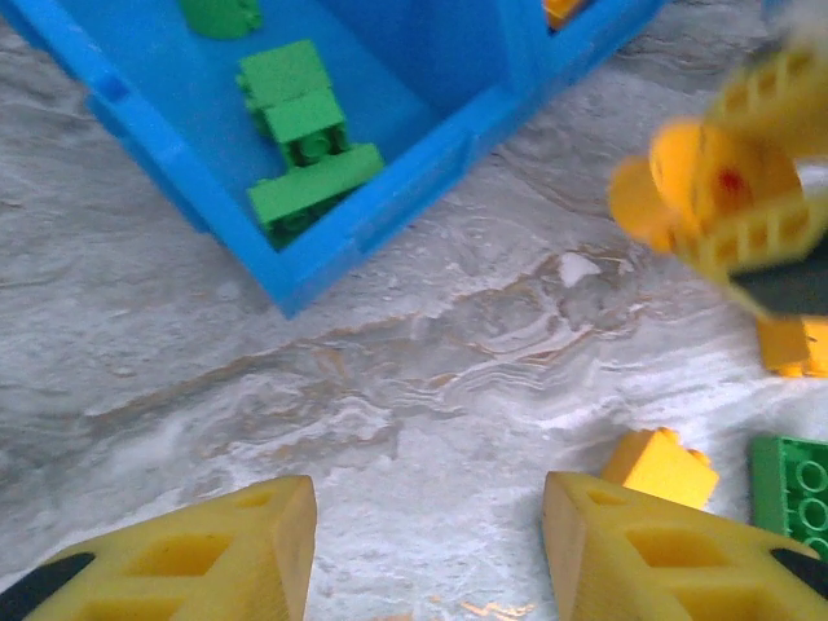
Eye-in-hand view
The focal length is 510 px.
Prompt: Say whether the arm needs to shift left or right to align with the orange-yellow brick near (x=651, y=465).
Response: Right.

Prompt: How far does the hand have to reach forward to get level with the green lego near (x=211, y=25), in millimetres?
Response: 255 mm.

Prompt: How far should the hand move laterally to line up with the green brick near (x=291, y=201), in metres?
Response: Left 0.06 m.

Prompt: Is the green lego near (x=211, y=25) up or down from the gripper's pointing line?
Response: Up.

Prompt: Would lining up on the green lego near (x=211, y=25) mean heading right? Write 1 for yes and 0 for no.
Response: 0

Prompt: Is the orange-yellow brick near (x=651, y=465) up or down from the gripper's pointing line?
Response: Down.

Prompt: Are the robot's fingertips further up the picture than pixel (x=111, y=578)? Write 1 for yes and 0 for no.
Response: 1.

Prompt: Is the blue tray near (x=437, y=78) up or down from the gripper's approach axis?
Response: Up.

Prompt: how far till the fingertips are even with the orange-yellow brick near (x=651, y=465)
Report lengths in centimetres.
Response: 10 cm.

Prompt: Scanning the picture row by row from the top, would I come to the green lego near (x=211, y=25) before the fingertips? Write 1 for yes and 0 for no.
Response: 1.

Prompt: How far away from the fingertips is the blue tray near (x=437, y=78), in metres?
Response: 0.23 m.

